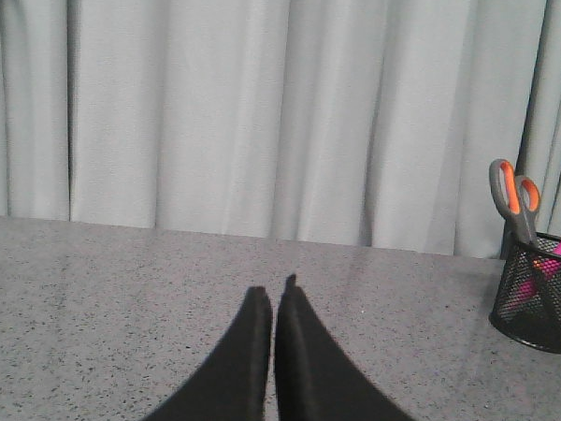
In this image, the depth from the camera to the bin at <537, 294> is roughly 45.3 cm.
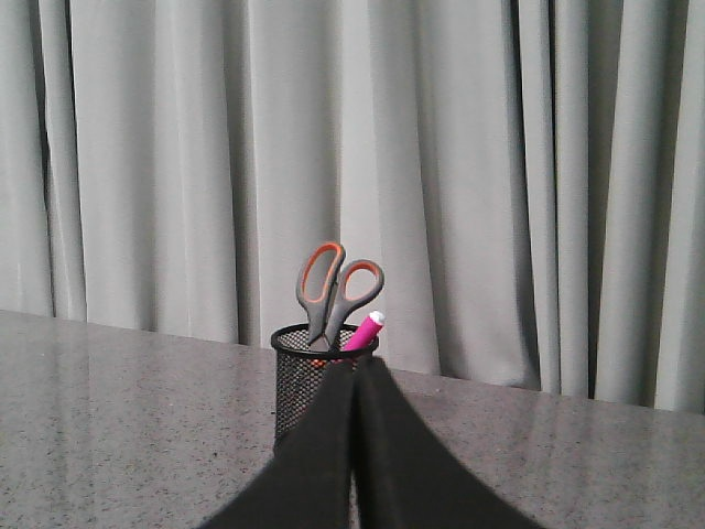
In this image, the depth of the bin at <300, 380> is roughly 41.8 cm.
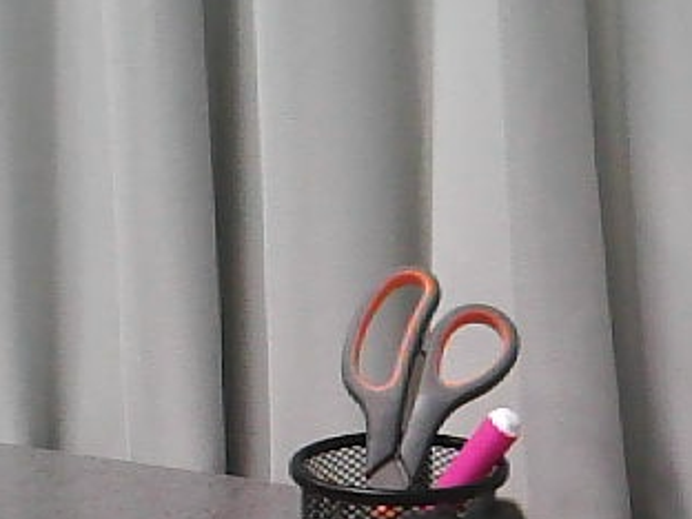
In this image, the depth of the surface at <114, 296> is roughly 82.5 cm.
